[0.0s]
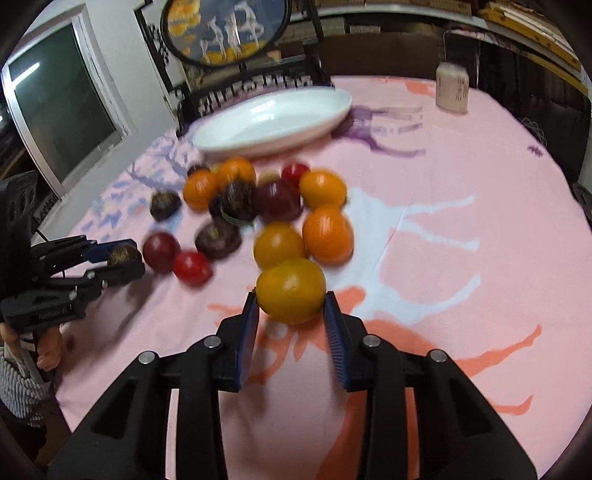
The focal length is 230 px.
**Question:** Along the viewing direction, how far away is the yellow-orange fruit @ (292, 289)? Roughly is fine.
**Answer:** About 11cm

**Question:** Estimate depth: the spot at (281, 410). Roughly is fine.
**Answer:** About 10cm

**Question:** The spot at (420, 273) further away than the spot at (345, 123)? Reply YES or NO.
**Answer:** NO

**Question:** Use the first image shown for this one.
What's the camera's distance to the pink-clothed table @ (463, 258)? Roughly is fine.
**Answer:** About 13cm

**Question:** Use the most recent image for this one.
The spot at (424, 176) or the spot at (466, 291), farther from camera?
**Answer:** The spot at (424, 176)

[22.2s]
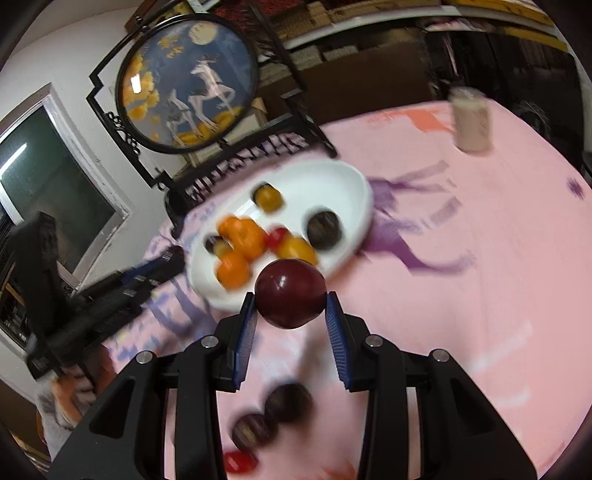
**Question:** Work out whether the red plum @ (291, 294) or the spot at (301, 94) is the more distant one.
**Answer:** The spot at (301, 94)

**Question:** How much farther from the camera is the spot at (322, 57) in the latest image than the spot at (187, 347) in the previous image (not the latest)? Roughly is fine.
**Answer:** 69cm

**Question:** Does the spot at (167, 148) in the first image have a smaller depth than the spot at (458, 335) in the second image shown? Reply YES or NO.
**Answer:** NO

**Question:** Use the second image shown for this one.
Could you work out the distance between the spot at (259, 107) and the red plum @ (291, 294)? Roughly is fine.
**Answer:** About 116cm

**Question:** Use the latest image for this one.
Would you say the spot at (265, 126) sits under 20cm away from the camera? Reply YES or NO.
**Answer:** NO

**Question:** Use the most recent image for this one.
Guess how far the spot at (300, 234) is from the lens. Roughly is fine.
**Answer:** About 28cm

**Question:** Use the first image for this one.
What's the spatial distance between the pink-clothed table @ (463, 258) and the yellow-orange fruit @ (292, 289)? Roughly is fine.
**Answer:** About 13cm

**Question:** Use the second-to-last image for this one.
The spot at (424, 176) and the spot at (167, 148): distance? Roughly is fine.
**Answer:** About 52cm

